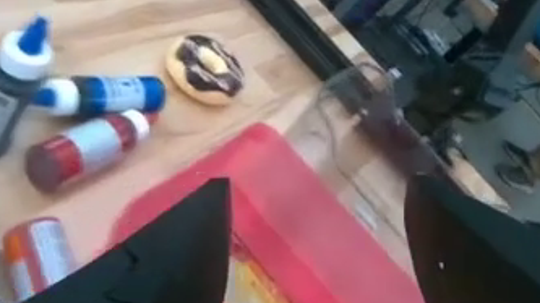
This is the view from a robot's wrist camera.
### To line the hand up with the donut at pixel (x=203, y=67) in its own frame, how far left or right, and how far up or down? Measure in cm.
9 centimetres left and 9 centimetres down

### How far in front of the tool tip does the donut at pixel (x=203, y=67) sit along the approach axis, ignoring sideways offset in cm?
about 41 centimetres

